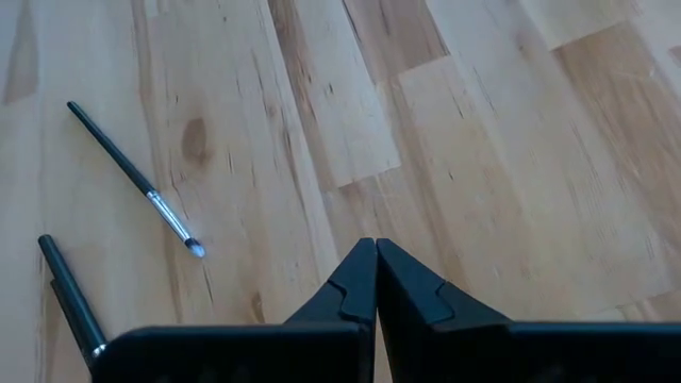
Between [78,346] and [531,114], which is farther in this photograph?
[78,346]

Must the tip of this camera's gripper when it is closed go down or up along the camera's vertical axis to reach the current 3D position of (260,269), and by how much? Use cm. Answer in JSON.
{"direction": "down", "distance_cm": 2.1}

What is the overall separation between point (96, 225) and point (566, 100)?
26.7 centimetres

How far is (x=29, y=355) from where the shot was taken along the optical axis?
193mm

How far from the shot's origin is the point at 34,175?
0.229 meters

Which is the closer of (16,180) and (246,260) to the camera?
(246,260)

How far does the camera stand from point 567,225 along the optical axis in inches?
5.86

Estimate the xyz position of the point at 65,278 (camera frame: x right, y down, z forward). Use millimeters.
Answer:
(-164, 51, 198)

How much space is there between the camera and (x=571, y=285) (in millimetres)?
143

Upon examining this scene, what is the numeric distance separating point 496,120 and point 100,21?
0.285 metres

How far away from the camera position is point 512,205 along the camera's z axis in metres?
0.156

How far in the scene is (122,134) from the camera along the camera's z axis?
22.0cm

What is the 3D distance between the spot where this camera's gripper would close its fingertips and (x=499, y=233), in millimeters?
73

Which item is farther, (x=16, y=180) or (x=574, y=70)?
(x=16, y=180)

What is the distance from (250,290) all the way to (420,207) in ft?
0.310

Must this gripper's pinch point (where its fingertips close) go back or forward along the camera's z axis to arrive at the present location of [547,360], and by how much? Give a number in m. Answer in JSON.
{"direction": "back", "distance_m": 0.074}

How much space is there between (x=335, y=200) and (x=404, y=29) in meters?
0.104

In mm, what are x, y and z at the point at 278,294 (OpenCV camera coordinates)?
(-34, 51, 170)

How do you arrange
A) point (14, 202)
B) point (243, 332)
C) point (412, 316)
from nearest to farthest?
point (243, 332) < point (412, 316) < point (14, 202)

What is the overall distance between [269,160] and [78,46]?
7.49 inches

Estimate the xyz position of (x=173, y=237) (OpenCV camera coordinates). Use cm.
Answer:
(-9.7, 2.6, 19.2)

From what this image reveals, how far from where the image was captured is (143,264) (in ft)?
0.629

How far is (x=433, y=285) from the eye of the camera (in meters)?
0.073

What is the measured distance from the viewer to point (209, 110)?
8.24 inches

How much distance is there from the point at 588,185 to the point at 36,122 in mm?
341

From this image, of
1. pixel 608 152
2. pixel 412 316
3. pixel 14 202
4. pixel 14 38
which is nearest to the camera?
pixel 412 316

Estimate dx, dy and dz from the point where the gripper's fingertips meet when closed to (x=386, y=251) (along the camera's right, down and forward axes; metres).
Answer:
(0.000, -0.002, -0.016)
